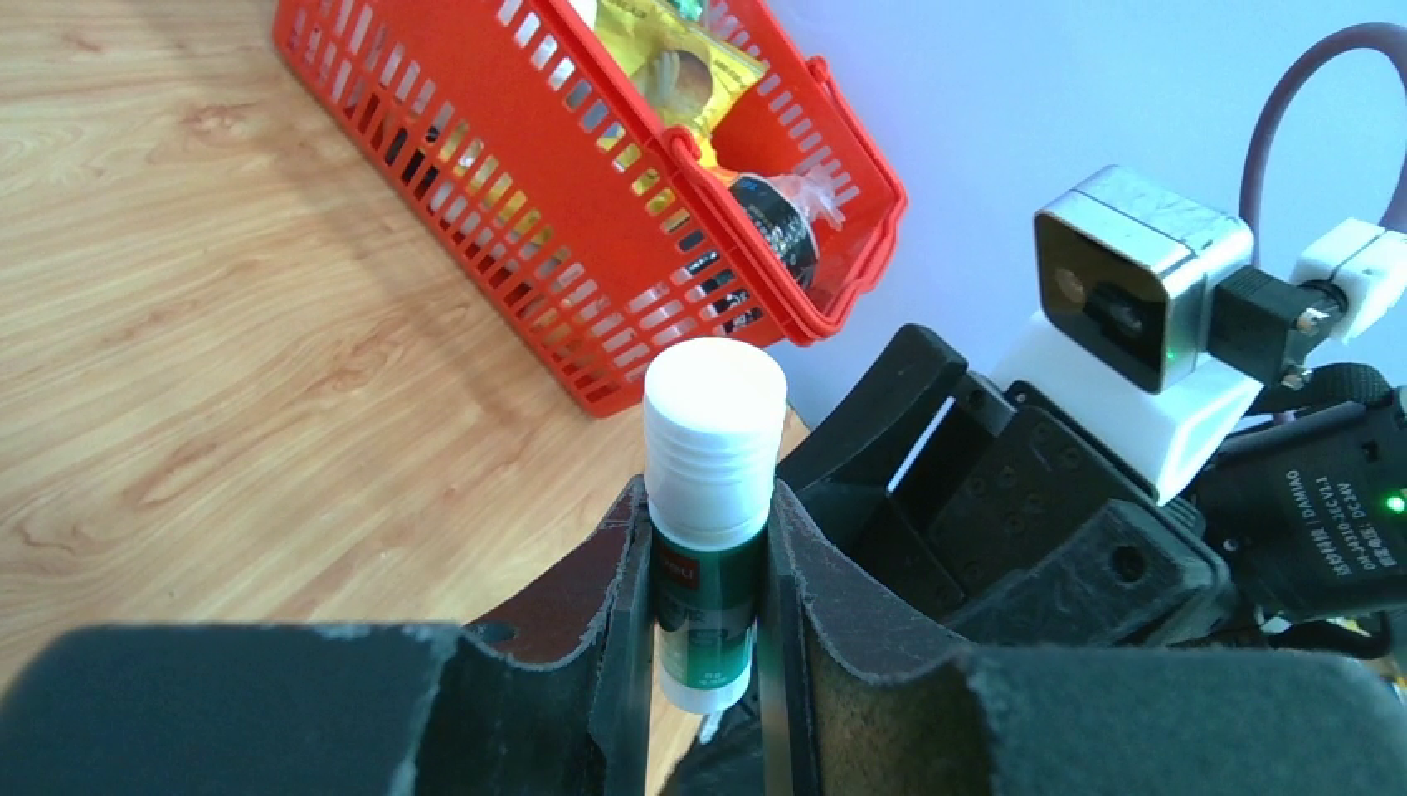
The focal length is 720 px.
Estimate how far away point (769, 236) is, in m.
0.512
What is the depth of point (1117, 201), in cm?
16.6
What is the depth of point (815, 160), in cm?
68.9
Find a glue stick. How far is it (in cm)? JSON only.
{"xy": [715, 382], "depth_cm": 10.0}
